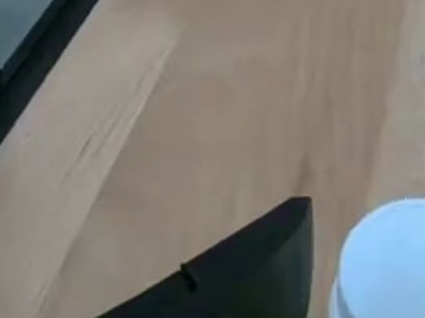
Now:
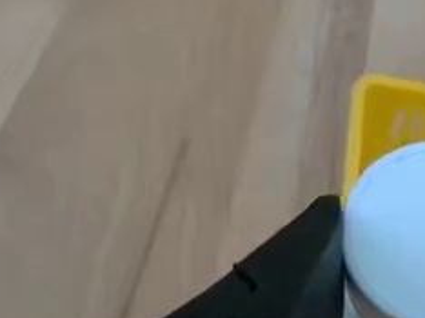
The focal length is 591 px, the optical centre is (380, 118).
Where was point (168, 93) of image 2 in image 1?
[286, 116]
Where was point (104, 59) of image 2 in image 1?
[220, 84]
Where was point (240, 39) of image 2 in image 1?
[361, 57]
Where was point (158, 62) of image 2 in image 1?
[276, 85]
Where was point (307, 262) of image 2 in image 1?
on the gripper
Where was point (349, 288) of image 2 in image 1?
on the gripper
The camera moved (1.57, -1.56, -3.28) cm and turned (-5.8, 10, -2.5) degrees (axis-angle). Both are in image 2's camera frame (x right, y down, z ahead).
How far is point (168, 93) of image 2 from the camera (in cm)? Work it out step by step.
Match in image 1: (286, 116)
Lens distortion: small
Corrected for the turn = (286, 116) rotated by (5.8, -10, 2.5) degrees = (177, 48)
Disparity in y = 48 − 93 = -45 px
Pixels from centre = 48 − 118 = -70 px
Depth = (focal length × move down − pixels from centre × move ahead) ÷ disparity = (591 × (-1.56) − (-70) × (-3.28)) ÷ (-45) = (-921.96 − 229.6) ÷ (-45) = -1151.56 ÷ (-45) = 25.6 cm
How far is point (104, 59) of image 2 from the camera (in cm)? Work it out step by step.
Match in image 1: (220, 84)
Lens distortion: small
Corrected for the turn = (220, 84) rotated by (5.8, -10, 2.5) degrees = (103, 9)
Disparity in y = 9 − 59 = -50 px
Pixels from centre = 9 − 118 = -109 px
Depth = (focal length × move down − pixels from centre × move ahead) ÷ disparity = (591 × (-1.56) − (-109) × (-3.28)) ÷ (-50) = (-921.96 − 357.52) ÷ (-50) = -1279.48 ÷ (-50) = 25.6 cm
